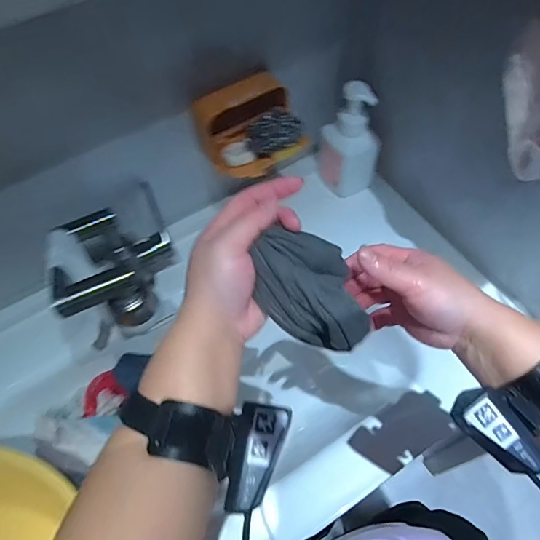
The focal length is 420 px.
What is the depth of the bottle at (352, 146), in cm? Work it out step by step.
Edges: (359, 80), (340, 197)
Physical size ≈ 19.0 cm
Size in the image = √((359 − 340)² + (197 − 80)²) = 119 px
Depth = focal length × physical size / size in the image = 420 × 19.0 / 119 = 67.1 cm
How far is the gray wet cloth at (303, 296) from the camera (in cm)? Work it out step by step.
Edges: (308, 233), (309, 345)
Physical size ≈ 8.0 cm
Size in the image = √((309 − 308)² + (345 − 233)²) = 112 px
Depth = focal length × physical size / size in the image = 420 × 8.0 / 112 = 30.0 cm
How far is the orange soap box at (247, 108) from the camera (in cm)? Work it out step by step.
Edges: (199, 141), (289, 99)
Physical size ≈ 13.3 cm
Size in the image = √((289 − 199)² + (141 − 99)²) = 99 px
Depth = focal length × physical size / size in the image = 420 × 13.3 / 99 = 56.4 cm
